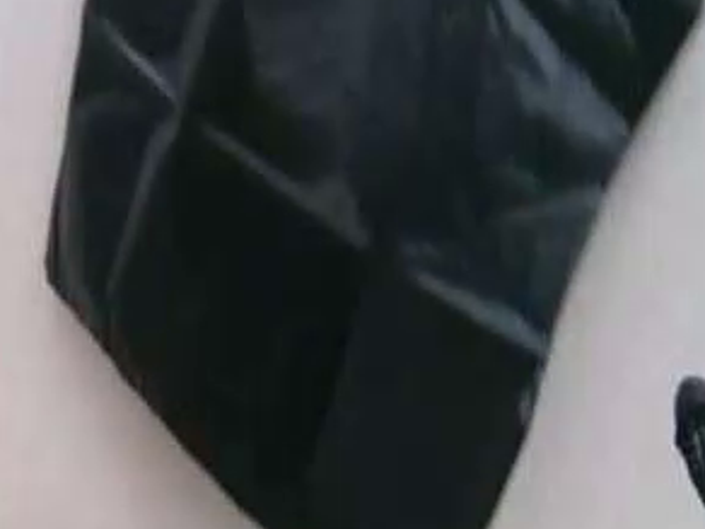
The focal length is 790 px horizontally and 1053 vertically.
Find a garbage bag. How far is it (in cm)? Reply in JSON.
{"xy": [392, 15], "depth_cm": 33.6}
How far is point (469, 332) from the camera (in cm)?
35.2
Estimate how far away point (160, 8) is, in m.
0.404
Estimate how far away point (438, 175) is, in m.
0.336
